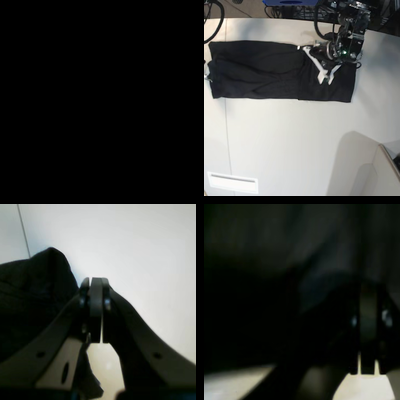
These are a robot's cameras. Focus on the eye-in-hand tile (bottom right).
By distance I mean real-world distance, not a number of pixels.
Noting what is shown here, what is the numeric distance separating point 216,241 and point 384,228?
0.268 feet

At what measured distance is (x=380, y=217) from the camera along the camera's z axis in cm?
10.4

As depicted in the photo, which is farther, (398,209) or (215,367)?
(215,367)

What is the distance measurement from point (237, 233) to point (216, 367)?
81 millimetres

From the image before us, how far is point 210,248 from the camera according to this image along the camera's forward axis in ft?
0.383

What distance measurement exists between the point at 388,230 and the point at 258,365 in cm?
11.1

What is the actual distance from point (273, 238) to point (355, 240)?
0.132 feet

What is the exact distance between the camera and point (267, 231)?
4.34 inches

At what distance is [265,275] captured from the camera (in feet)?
0.394

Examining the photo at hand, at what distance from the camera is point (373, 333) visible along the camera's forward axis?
0.302ft

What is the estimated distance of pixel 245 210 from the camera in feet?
0.352

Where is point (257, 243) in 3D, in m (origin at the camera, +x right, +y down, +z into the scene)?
(-0.020, -0.028, 0.113)

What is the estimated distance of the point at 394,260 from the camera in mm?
112

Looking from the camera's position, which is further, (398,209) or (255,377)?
(255,377)

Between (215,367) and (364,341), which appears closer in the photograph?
(364,341)

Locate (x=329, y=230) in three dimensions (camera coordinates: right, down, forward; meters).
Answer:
(0.014, -0.036, 0.108)

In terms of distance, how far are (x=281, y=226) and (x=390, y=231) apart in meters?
0.055

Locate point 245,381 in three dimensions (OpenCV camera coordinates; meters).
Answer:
(-0.034, 0.051, 0.148)

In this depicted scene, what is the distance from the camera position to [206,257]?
0.390ft

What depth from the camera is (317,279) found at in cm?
12.0

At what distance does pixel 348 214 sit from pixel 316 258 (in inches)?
1.09
